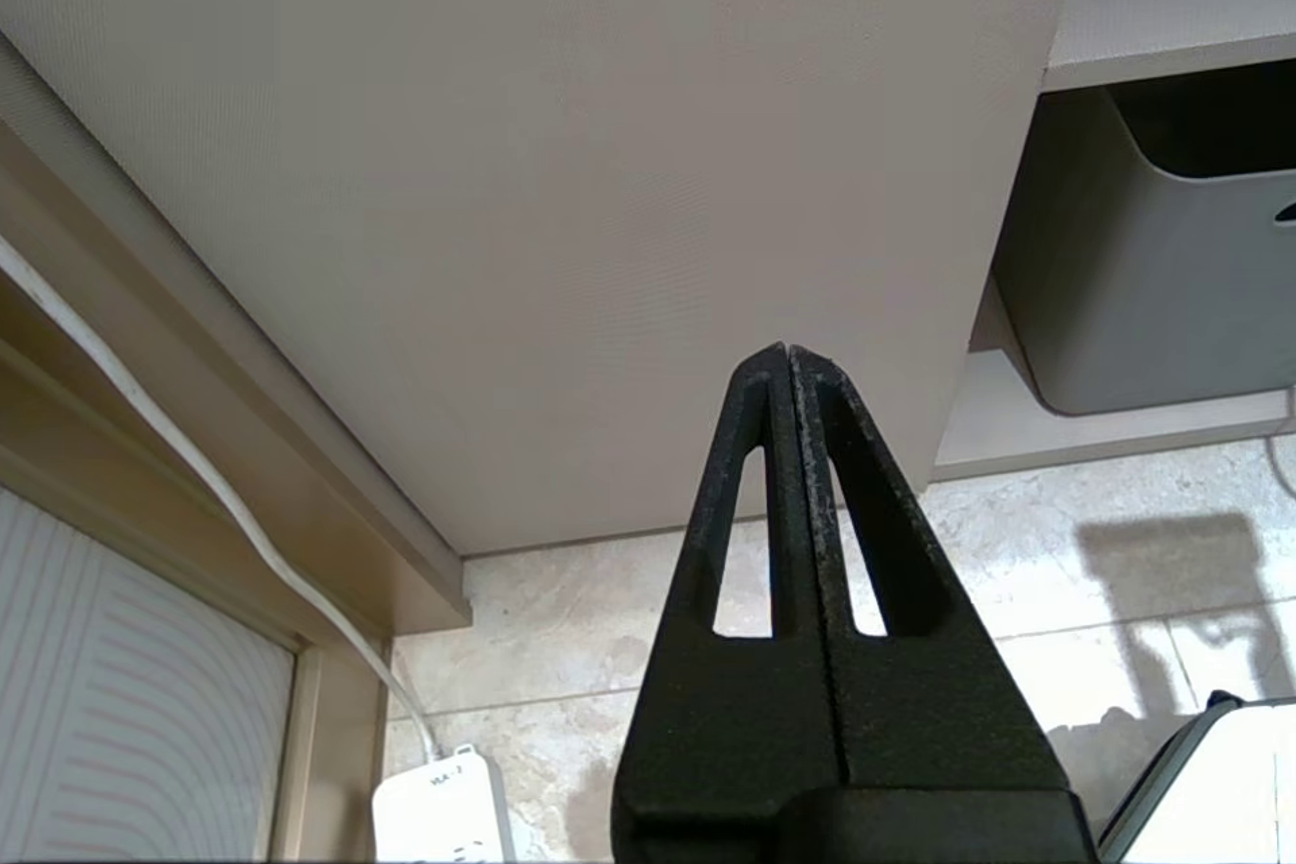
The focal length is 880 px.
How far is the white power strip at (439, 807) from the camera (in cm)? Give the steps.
True span ≈ 10.6 cm
Edge pixels: (373, 814), (504, 802)
Apparent span = sqrt((504 - 373)^2 + (814 - 802)^2) = 132 px
Distance = focal length * true span / apparent span = 880 * 10.6 / 132 = 70.7 cm
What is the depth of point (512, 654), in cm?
76.9
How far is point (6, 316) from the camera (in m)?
0.373
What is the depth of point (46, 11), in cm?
31.2
